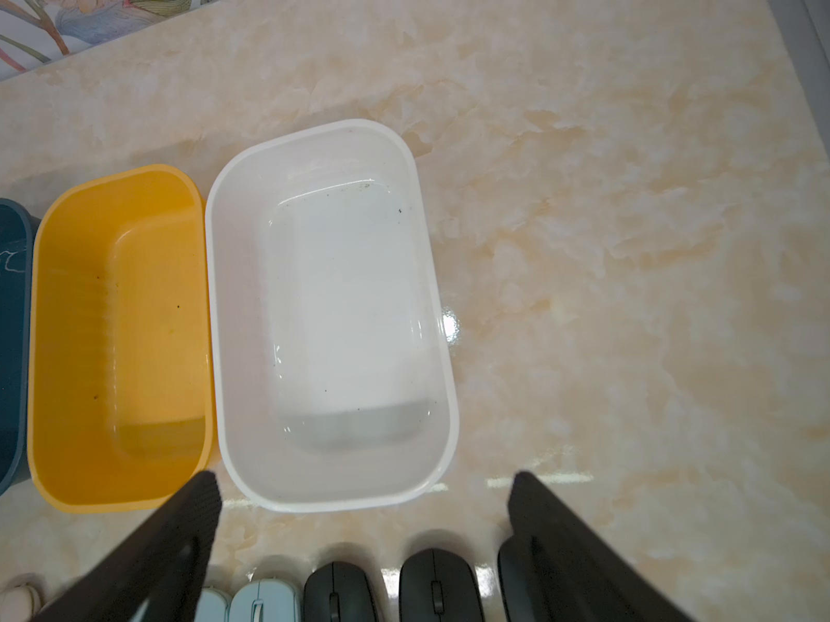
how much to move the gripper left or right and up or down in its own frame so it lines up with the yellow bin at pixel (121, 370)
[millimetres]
Move 236 mm left and 119 mm down.

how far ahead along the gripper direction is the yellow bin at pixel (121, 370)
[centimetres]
21 cm ahead.

